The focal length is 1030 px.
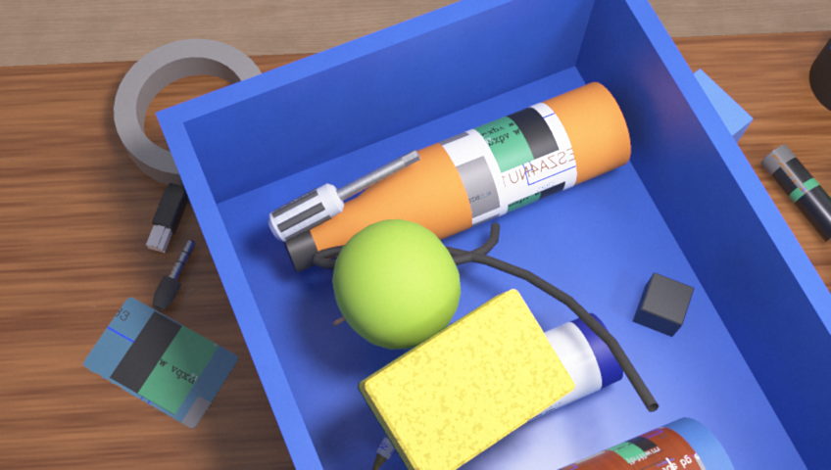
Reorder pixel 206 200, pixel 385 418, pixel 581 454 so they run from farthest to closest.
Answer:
pixel 581 454, pixel 206 200, pixel 385 418

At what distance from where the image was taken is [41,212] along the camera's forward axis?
0.702 m

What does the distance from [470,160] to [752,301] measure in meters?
0.192

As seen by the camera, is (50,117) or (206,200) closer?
(206,200)

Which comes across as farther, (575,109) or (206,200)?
(575,109)

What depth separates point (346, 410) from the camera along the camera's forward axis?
65.1cm

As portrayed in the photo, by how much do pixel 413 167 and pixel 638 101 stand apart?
0.154m

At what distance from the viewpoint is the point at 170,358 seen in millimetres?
664

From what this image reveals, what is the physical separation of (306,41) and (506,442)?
125.6 cm

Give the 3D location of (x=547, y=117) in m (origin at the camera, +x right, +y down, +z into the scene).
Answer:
(0.085, -0.076, 0.666)

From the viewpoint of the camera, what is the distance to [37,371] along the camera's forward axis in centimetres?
66.1

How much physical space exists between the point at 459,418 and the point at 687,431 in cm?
11.9

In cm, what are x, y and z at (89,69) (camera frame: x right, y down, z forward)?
(-23.5, -12.0, 74.5)

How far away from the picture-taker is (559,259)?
692 millimetres

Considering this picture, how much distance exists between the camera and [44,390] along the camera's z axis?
656 mm

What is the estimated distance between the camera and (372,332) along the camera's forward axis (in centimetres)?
57.2

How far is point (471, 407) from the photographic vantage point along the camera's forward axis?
1.774ft
